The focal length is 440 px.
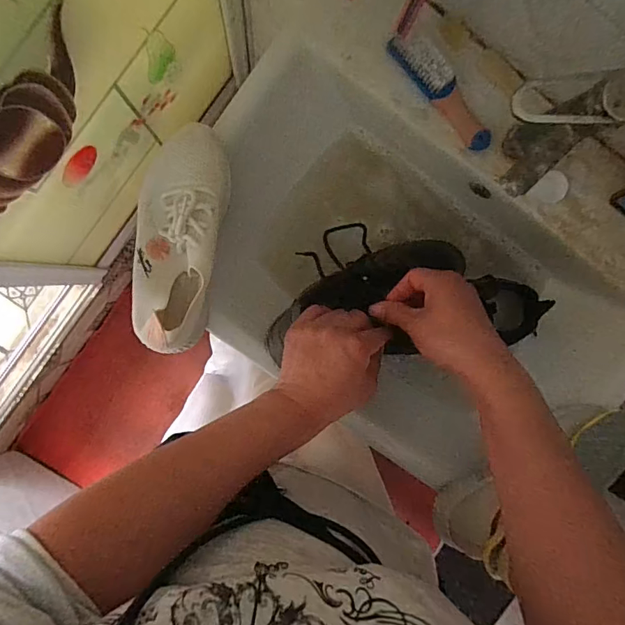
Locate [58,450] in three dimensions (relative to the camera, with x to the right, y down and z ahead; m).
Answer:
(-0.789, 0.427, 1.370)

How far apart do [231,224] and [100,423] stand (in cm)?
106.7

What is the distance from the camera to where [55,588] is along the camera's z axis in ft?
0.810

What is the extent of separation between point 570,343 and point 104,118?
0.763 meters

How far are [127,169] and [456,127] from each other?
609mm

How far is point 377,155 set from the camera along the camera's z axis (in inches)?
24.33

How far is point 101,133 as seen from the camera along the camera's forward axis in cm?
68.3

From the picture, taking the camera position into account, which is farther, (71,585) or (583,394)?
(583,394)

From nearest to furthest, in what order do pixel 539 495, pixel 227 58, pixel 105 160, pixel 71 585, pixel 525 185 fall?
1. pixel 71 585
2. pixel 539 495
3. pixel 525 185
4. pixel 105 160
5. pixel 227 58

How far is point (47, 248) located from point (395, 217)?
0.617 m

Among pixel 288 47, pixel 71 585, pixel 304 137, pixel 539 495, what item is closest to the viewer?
pixel 71 585

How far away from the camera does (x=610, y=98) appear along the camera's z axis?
1.201 feet

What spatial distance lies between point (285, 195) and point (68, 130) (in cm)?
30.8

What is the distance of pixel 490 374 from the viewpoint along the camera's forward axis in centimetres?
34.4

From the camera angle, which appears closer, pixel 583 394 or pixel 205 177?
pixel 205 177

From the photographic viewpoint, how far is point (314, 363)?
1.281 feet

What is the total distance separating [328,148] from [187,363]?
3.061ft

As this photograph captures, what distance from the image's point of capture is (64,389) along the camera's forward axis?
4.578 ft

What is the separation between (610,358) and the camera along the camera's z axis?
0.601 m

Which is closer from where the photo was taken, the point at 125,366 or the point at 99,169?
the point at 99,169

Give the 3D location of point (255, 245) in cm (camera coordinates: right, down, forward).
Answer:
(-8.1, -9.6, 62.3)

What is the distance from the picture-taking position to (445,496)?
0.549 metres

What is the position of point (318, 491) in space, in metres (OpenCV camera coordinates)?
(0.005, 0.167, 0.418)
